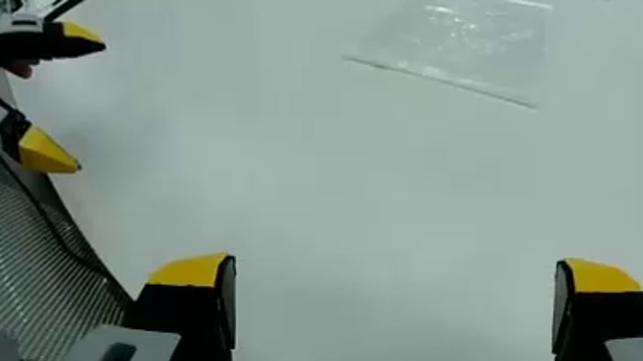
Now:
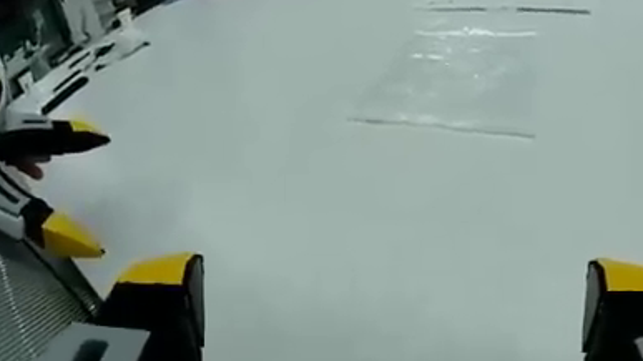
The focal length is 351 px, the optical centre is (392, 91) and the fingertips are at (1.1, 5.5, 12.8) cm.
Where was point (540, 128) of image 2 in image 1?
[544, 101]
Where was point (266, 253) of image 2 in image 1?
[249, 191]
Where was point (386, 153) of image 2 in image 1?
[383, 100]
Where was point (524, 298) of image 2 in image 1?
[505, 276]
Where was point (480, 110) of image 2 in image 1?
[485, 72]
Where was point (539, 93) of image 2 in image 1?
[547, 66]
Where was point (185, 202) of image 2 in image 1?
[171, 127]
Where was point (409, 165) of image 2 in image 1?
[406, 115]
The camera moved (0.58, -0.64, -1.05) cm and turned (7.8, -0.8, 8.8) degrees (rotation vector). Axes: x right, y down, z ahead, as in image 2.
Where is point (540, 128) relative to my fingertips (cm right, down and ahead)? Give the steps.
Match in image 1: (544, 101)
Lens distortion: too large to triangulate
Depth ~ 27.7 cm
Right of the camera ~ 12.6 cm
Down from the camera ~ 3.1 cm
Offset = (right, down, depth) - fingertips = (12.6, 3.1, 27.7) - (1.1, 5.5, 12.8) = (11.5, -2.4, 14.9) cm
Is that point where the fingertips would close? no
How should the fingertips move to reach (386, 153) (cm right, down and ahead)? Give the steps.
Match in image 1: (383, 100)
Lens distortion: small
Corrected for the turn = (383, 100) rotated by (-7.8, 0.8, -8.8) degrees = (393, 149)
Shift in x = 393 - 386 = 7 px, too small to triangulate
Depth ~ 28.4 cm
Right of the camera = (x - centre x) * depth / focal length = (386 - 392) * 28.4 / 351 = -0.5 cm
Down from the camera = (y - centre y) * depth / focal length = (153 - 91) * 28.4 / 351 = 5.0 cm
Offset = (right, down, depth) - fingertips = (-0.5, 5.0, 28.4) - (1.1, 5.5, 12.8) = (-1.6, -0.5, 15.6) cm
Is that point where the fingertips would close? no
